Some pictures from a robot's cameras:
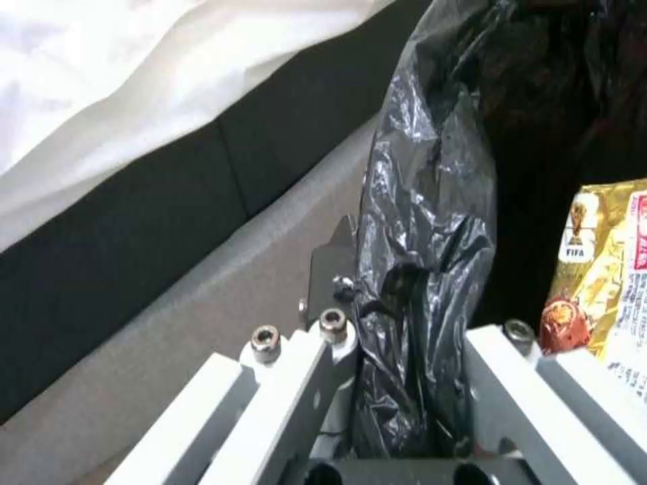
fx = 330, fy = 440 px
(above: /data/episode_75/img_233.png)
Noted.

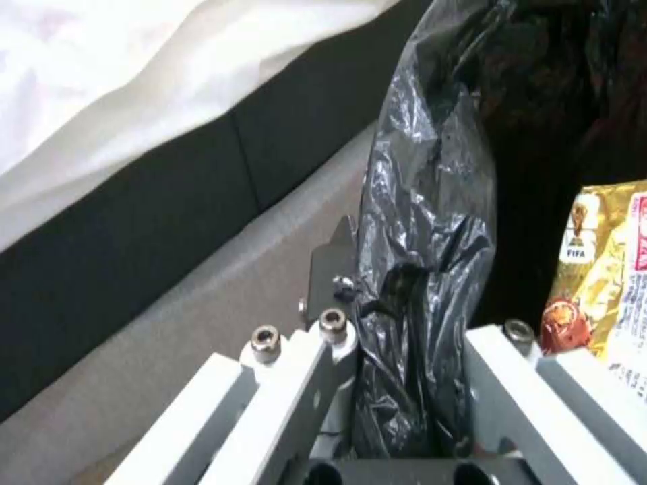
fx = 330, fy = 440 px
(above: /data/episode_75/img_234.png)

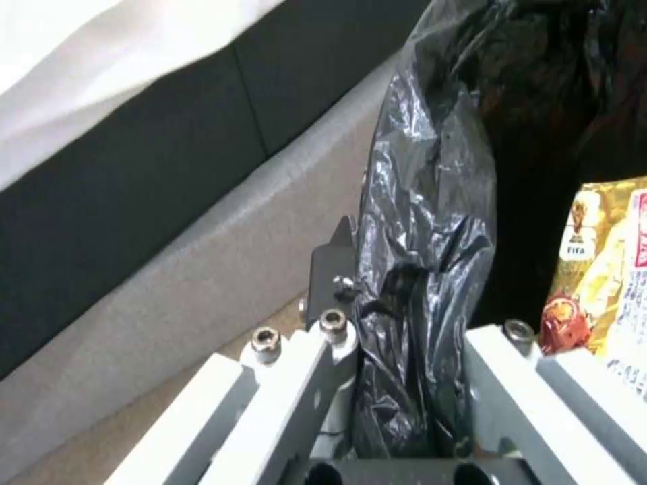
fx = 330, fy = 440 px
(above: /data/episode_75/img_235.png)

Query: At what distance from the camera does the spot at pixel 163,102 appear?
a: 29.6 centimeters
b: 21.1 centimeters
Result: a
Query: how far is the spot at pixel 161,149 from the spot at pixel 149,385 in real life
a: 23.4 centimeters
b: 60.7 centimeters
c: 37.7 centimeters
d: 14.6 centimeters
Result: a
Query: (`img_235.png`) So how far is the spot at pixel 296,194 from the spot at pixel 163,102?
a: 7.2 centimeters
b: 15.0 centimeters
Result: b
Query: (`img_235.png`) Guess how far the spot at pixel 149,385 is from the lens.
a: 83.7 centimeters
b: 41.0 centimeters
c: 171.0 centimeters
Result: b
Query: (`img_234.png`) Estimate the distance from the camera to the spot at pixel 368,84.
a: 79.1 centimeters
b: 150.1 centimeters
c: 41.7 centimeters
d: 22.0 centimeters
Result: c
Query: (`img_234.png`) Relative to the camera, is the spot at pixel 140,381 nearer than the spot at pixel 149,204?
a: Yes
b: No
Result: b
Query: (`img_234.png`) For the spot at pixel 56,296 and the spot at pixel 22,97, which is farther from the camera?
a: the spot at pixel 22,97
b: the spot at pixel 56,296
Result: b
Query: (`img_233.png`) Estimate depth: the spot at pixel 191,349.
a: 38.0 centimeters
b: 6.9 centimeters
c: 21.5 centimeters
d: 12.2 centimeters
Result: a
